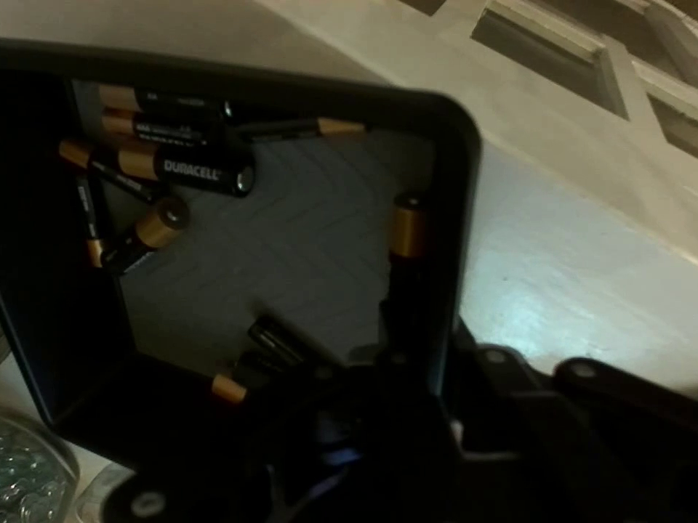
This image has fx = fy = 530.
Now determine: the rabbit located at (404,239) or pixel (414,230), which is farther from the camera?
Not visible.
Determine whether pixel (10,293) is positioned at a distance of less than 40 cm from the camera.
Yes.
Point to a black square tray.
(182,66)
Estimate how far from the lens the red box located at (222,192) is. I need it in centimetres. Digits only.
No red box visible.
